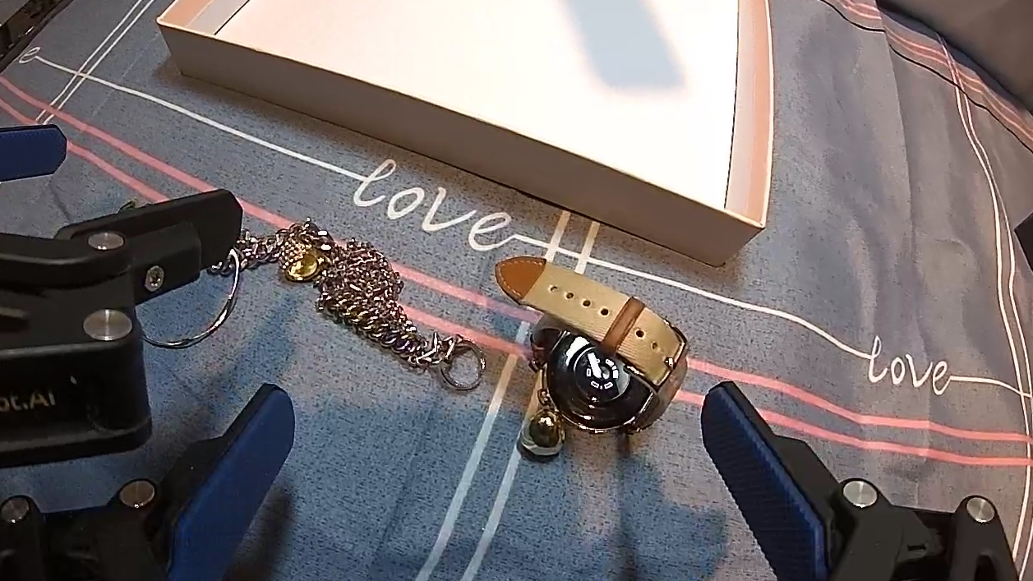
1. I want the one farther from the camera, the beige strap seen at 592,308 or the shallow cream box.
Of the beige strap seen at 592,308 and the shallow cream box, the one with the larger depth is the shallow cream box.
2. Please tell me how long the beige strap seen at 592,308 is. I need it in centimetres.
The longest side of the beige strap seen at 592,308 is approximately 5.9 centimeters.
